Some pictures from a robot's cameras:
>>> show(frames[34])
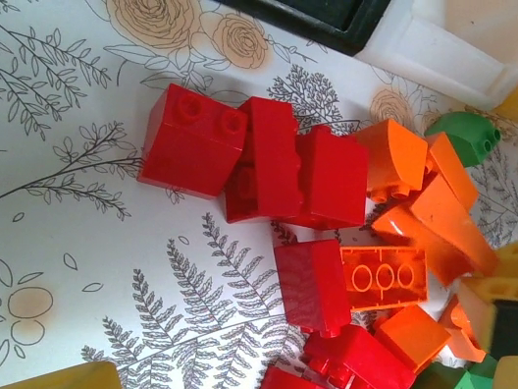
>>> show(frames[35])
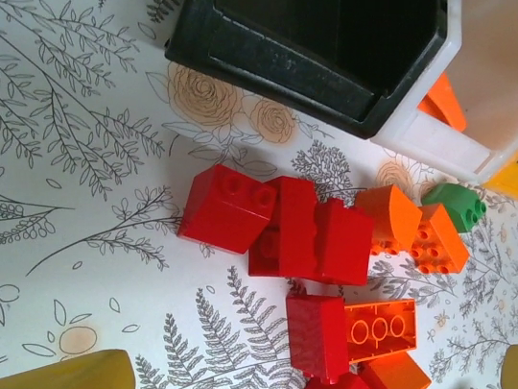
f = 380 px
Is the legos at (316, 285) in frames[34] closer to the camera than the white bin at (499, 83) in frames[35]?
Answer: Yes
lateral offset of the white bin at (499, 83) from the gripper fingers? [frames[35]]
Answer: Right: 14.1 cm
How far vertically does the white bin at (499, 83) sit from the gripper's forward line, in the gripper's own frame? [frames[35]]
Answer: Up: 4.7 cm
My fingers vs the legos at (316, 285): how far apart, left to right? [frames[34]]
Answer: Right: 0.5 cm
